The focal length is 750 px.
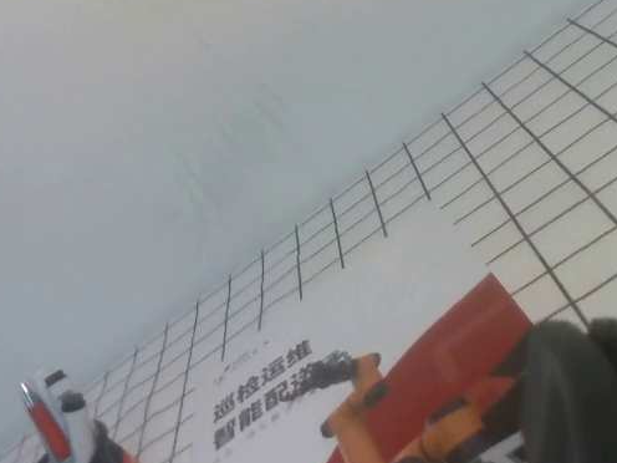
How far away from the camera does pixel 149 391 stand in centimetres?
77.6

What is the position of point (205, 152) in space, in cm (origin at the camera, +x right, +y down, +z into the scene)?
(-11.1, -8.5, 80.7)

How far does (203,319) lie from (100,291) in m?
0.140

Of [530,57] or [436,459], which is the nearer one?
[436,459]

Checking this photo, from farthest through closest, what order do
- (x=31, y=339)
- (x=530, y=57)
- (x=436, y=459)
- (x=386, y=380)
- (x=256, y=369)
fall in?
(x=31, y=339) → (x=530, y=57) → (x=256, y=369) → (x=386, y=380) → (x=436, y=459)

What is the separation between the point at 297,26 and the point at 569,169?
0.326m

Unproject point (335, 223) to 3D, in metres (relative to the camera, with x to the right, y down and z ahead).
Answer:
(0.028, -0.008, 0.772)

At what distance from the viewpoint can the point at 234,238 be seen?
33.66 inches

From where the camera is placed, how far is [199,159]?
0.811 meters

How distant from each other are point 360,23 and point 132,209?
31.8 centimetres

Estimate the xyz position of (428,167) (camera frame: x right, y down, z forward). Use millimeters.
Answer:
(114, -61, 718)

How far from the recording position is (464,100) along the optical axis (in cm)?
78.4

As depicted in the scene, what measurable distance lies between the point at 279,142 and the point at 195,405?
726 mm

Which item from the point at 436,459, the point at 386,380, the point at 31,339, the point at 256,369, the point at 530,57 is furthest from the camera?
the point at 31,339

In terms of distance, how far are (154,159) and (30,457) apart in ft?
1.250

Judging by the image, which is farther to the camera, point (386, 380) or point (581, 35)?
point (581, 35)

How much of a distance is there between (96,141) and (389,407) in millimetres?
530

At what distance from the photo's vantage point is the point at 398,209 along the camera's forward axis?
0.696 meters

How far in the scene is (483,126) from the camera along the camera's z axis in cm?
70.3

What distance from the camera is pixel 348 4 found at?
0.746m

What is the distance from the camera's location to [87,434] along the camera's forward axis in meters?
0.482

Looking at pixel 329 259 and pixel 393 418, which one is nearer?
pixel 393 418

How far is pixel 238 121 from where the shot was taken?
79.4 cm
